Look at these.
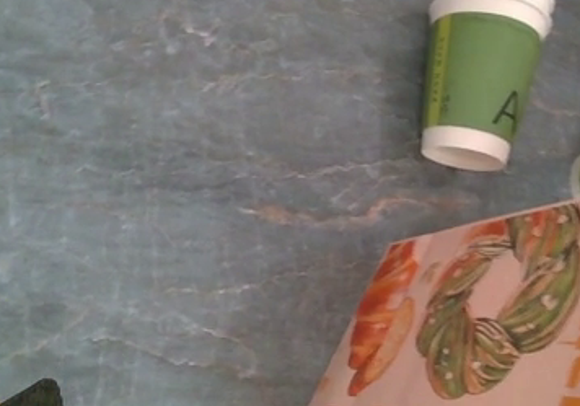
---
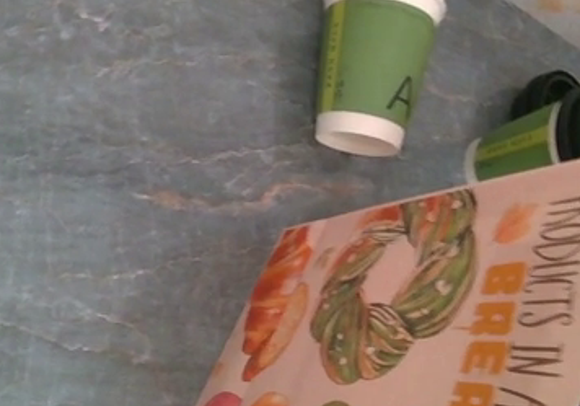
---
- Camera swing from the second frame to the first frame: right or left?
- left
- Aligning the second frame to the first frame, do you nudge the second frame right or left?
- right
